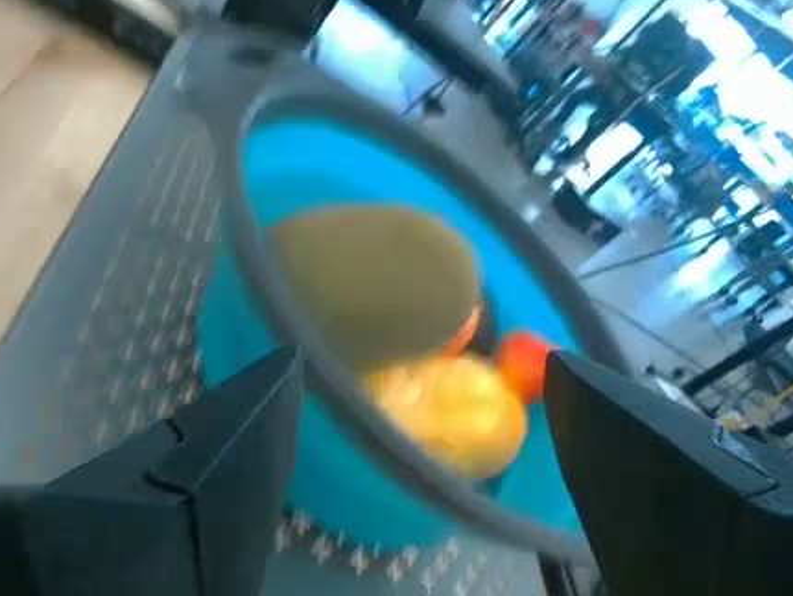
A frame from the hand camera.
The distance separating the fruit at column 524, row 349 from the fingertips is 16.2 cm.
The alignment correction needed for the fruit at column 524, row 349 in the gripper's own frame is 5.3 cm right and 7.0 cm down.
